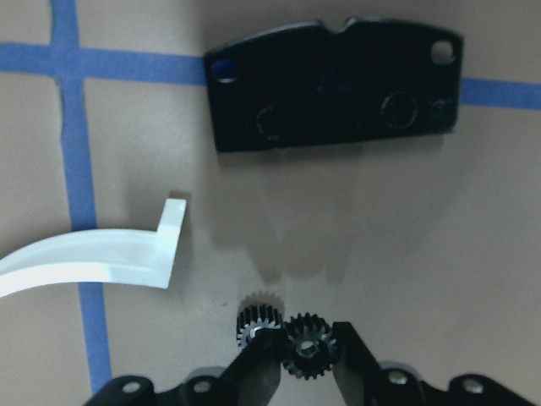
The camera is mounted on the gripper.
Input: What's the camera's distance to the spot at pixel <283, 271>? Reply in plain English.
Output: Estimated at 6.7 inches.
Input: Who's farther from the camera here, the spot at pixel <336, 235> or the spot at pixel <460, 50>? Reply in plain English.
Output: The farther one is the spot at pixel <336, 235>.
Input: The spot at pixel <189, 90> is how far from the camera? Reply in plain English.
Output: Roughly 5.5 inches.
